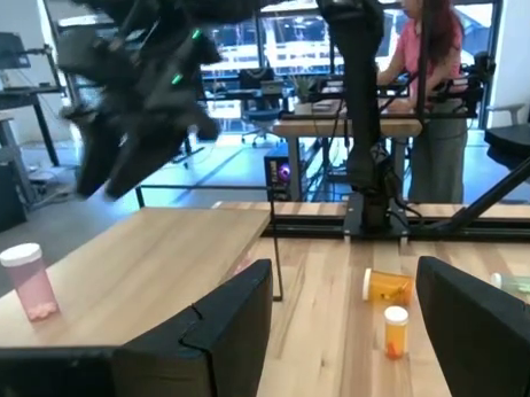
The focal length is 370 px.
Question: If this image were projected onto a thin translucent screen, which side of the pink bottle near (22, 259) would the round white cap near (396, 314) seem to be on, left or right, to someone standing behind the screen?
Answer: left

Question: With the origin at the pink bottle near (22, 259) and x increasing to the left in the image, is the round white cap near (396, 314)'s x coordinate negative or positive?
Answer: negative

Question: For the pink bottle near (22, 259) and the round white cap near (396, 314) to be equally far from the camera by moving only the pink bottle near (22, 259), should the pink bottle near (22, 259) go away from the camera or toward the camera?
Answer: away from the camera

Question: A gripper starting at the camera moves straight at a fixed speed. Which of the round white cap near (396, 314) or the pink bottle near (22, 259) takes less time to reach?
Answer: the pink bottle

